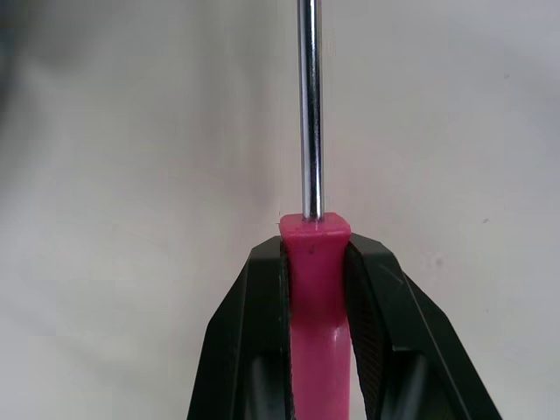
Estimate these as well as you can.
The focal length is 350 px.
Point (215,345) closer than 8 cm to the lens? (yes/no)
Yes
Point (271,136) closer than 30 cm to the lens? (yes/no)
Yes
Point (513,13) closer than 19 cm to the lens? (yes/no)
Yes
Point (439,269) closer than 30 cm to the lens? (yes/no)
Yes
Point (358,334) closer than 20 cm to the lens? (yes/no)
Yes
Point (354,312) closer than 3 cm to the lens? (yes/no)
No
